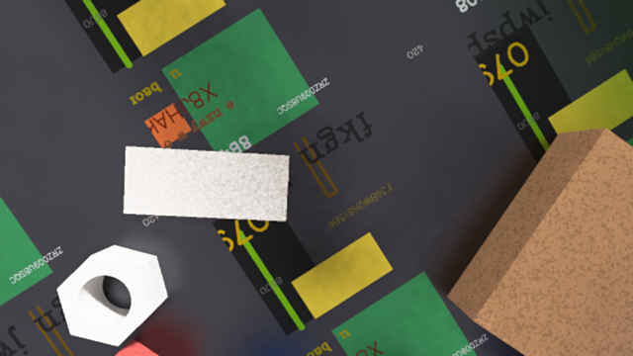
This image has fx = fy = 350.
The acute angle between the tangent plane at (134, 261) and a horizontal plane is 89°.
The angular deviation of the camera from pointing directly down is 3°.
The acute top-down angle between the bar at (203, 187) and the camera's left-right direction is 3°.
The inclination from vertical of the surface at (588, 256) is 90°.
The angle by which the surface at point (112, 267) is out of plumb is 89°.
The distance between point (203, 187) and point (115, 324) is 7.5 centimetres.
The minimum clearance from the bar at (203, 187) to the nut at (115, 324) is 1.9 centimetres.
